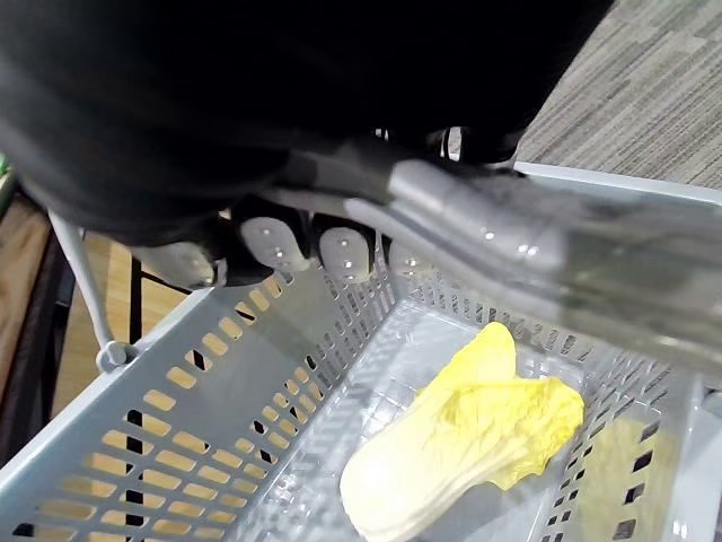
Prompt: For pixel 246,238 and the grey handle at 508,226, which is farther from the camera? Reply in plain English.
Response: Comparing the grey handle at 508,226 and pixel 246,238, the more distant object is pixel 246,238.

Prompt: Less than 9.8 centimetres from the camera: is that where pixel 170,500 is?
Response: no

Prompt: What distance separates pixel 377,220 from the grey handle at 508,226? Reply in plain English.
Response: The grey handle at 508,226 lies at a distance from pixel 377,220 of about 2.4 centimetres.

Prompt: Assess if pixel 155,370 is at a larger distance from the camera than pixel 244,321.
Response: no

